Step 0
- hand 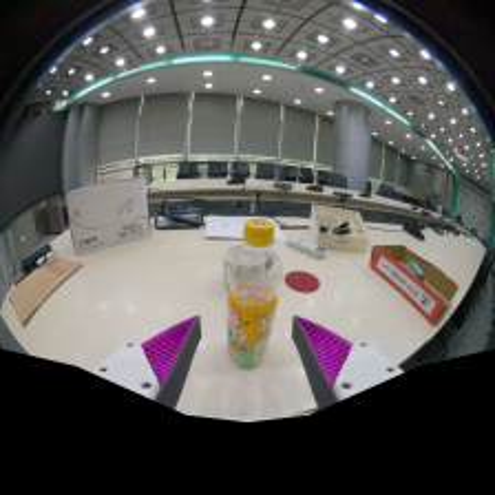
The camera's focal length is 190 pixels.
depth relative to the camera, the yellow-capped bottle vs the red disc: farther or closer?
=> closer
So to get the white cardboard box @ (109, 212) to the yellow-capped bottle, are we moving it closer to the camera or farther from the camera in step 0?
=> closer
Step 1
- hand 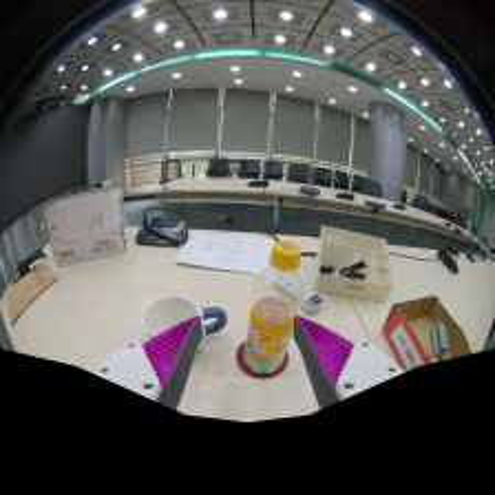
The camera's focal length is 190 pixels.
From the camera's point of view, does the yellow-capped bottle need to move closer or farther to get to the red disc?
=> farther
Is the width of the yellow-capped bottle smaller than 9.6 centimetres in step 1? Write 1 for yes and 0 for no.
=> 1
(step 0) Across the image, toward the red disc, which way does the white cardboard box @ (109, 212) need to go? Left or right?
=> right
